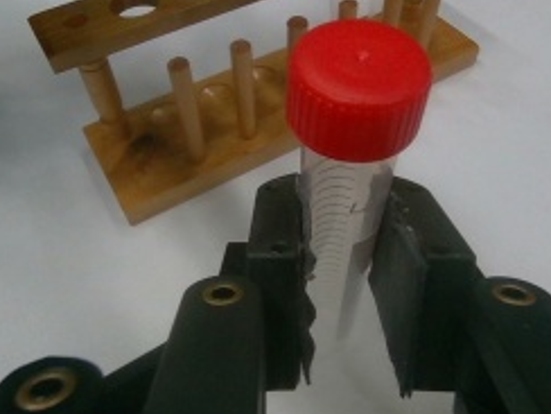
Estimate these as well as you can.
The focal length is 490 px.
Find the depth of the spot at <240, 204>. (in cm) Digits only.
25.7
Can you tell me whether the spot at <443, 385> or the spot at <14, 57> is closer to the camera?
spot at <443, 385>
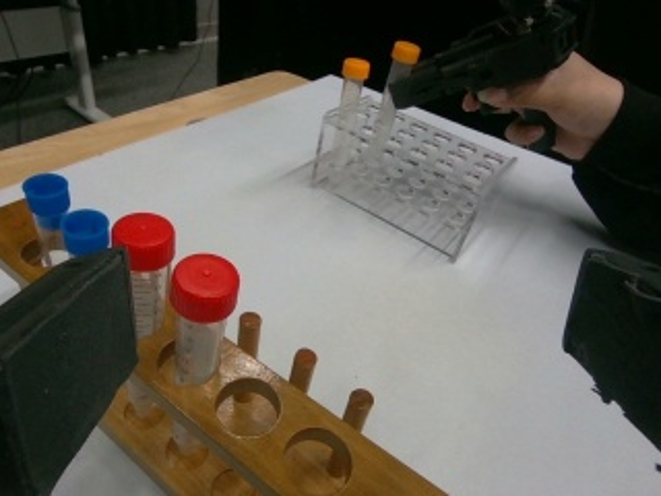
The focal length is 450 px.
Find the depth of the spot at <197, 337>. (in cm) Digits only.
14.3
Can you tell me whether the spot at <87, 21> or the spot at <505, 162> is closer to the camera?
spot at <505, 162>
